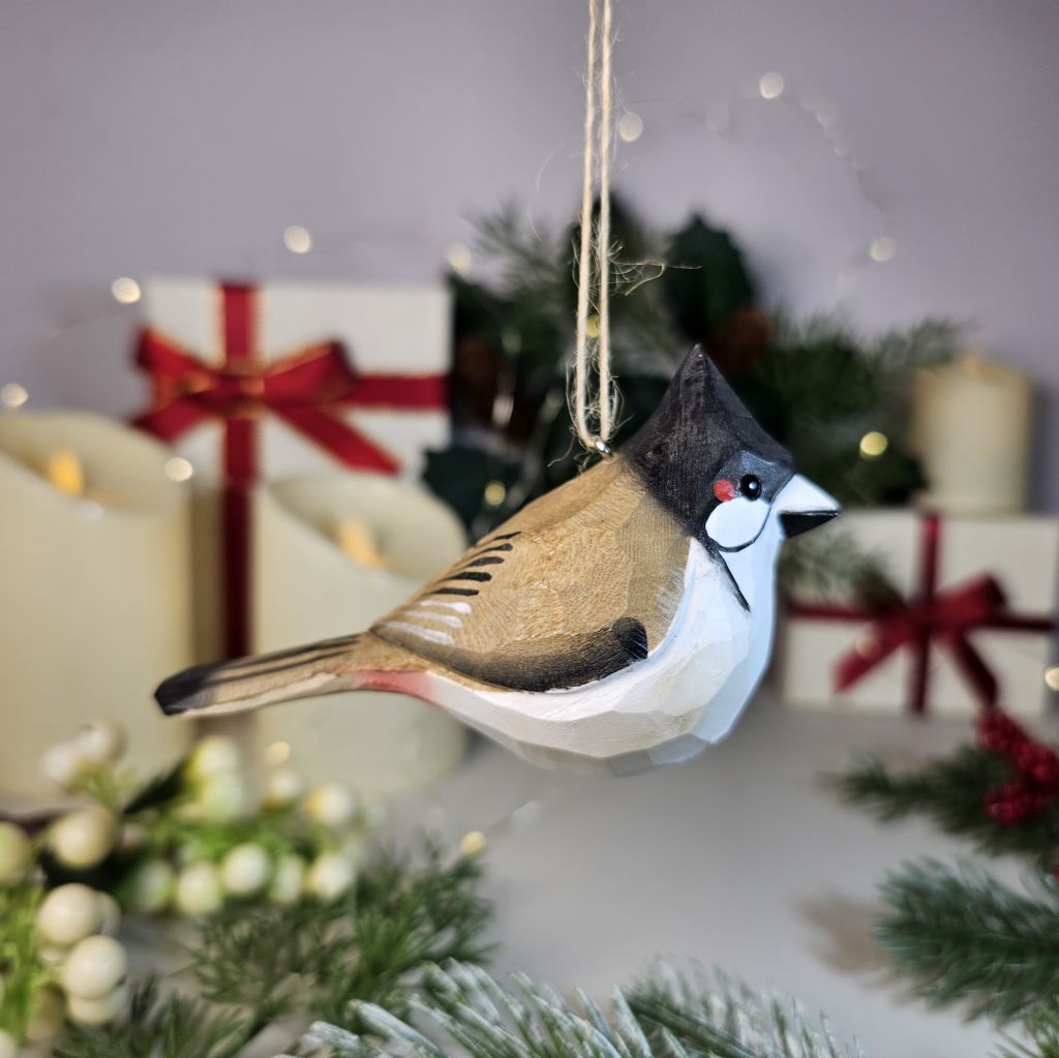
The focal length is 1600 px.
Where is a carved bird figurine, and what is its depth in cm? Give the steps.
Pixel: (585, 601)
Edges: (168, 712), (829, 500)
Size in the image = sqrt((829 - 168)^2 + (712 - 500)^2) = 694 px
Real size: about 13.3 cm
Depth = focal length * real size / size in the image = 1600 * 13.3 / 694 = 30.7 cm
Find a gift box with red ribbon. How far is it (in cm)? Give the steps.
Pixel: (284, 403)
Edges: (195, 578), (437, 285)
Size in the image = sqrt((437 - 195)^2 + (578 - 285)^2) = 380 px
Real size: about 11.5 cm
Depth = focal length * real size / size in the image = 1600 * 11.5 / 380 = 48.4 cm
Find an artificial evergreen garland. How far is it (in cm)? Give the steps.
Pixel: (646, 350)
Edges: (455, 350), (942, 358)
Size in the image = sqrt((942 - 455)^2 + (358 - 350)^2) = 487 px
Real size: about 14.5 cm
Depth = focal length * real size / size in the image = 1600 * 14.5 / 487 = 47.6 cm
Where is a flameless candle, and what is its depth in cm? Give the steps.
Pixel: (345, 593)
Edges: (336, 476), (367, 790)
Size in the image = sqrt((367 - 336)^2 + (790 - 476)^2) = 316 px
Real size: about 8.5 cm
Depth = focal length * real size / size in the image = 1600 * 8.5 / 316 = 43.0 cm
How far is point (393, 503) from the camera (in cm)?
45.5
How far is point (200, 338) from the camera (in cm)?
48.1
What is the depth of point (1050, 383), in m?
0.512
